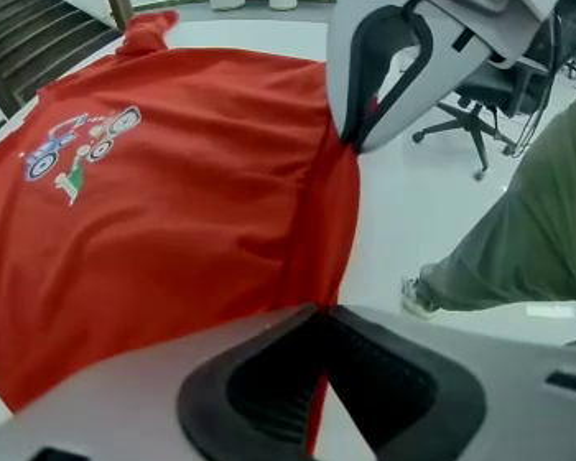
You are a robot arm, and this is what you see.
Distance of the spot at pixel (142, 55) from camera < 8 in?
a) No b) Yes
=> a)
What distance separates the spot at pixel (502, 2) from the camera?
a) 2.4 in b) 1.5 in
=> a)
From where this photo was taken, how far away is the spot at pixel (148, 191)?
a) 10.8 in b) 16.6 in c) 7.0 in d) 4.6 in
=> c)
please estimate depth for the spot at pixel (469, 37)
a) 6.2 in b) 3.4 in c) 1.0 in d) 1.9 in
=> b)
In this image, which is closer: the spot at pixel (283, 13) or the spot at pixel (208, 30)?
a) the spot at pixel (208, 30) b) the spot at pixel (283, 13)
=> a)
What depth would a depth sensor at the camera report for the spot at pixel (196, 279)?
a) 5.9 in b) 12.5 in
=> a)
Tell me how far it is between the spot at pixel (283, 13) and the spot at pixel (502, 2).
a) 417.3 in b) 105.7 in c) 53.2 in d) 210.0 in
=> b)
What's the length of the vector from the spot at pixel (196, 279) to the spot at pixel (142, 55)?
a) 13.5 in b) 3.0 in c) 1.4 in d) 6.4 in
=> a)
